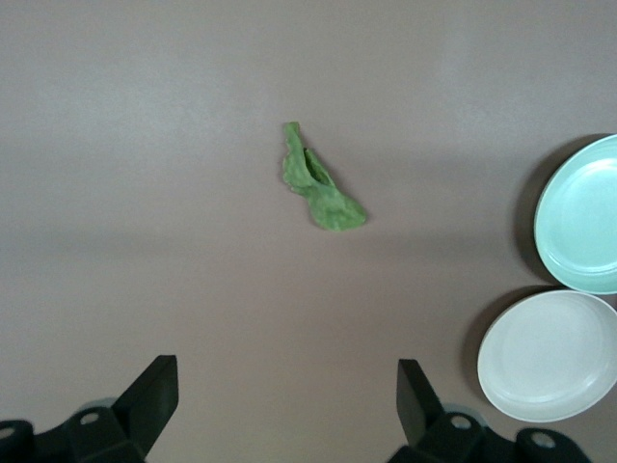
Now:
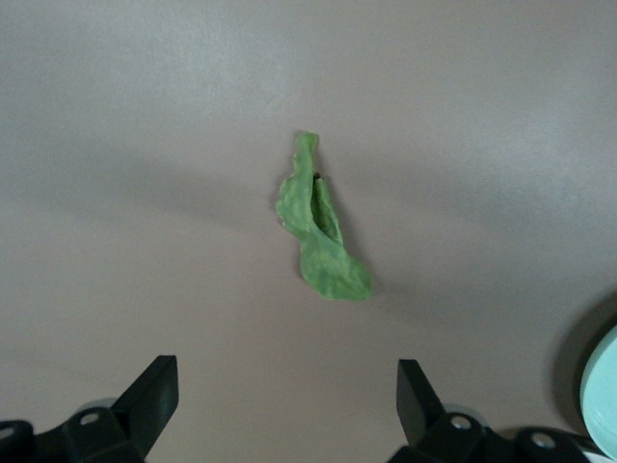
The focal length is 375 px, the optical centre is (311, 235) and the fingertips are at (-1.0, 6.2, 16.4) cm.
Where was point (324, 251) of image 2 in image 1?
[324, 195]
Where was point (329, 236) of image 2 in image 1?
[324, 184]
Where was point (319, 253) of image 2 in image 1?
[321, 198]
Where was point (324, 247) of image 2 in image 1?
[323, 192]
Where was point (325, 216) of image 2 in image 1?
[318, 173]
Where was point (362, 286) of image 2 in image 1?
[357, 214]
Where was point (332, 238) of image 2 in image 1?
[327, 185]
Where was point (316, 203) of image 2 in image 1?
[310, 165]
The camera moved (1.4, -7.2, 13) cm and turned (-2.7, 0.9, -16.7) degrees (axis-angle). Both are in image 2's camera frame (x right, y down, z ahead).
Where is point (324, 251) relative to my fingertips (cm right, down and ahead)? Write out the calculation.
In image 1: (324, 195)
Lens distortion: small
With the camera's turn undone = (324, 195) rotated by (2.7, -0.9, 16.7) degrees = (332, 182)
Disparity in y = 182 - 251 = -69 px
Pixels from centre = 182 - 235 = -53 px
Depth = (focal length * move down - pixels from centre * move ahead) / disparity = (375 * (-7.2) - (-53) * 13) / (-69) = (-2700 - (-689)) / (-69) = -2011 / (-69) = 29.1 cm
Right of the camera = (x - centre x) * depth / focal length = (324 - 311) * 29.1 / 375 = 1.0 cm
Down from the camera = (y - centre y) * depth / focal length = (251 - 235) * 29.1 / 375 = 1.2 cm
From the fingertips = (right, down, depth) - fingertips = (1.0, 1.2, 29.1) - (-1.0, 6.2, 16.4) = (2.0, -5.0, 12.7) cm
Would closing now pinch that exact spot? no
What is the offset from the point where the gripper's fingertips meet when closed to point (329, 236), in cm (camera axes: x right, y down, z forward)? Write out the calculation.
In image 1: (324, 184)
Lens distortion: small
With the camera's turn undone = (324, 184) rotated by (2.7, -0.9, 16.7) degrees = (335, 171)
Disparity in y = 171 - 236 = -65 px
Pixels from centre = 171 - 235 = -64 px
Depth = (focal length * move down - pixels from centre * move ahead) / disparity = (375 * (-7.2) - (-64) * 13) / (-65) = (-2700 - (-832)) / (-65) = -1868 / (-65) = 28.7 cm
Right of the camera = (x - centre x) * depth / focal length = (329 - 311) * 28.7 / 375 = 1.4 cm
Down from the camera = (y - centre y) * depth / focal length = (236 - 235) * 28.7 / 375 = 0.1 cm
From the fingertips = (right, down, depth) - fingertips = (1.4, 0.1, 28.7) - (-1.0, 6.2, 16.4) = (2.4, -6.1, 12.3) cm
Would closing now pinch that exact spot? no
